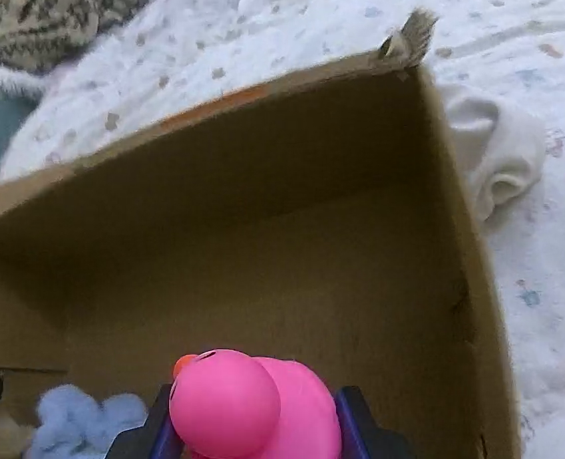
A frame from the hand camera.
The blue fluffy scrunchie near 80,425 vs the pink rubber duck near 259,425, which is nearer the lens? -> the pink rubber duck
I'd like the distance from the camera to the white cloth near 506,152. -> around 0.215 m
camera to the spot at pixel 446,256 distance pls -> around 0.206 m
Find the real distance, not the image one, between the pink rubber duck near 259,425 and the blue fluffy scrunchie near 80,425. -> around 0.179 m
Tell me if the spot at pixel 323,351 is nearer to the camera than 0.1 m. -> no
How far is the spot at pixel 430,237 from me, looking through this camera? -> around 0.218 m
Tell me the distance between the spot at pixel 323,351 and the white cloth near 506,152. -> around 0.159 m
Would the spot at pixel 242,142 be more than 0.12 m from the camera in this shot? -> yes
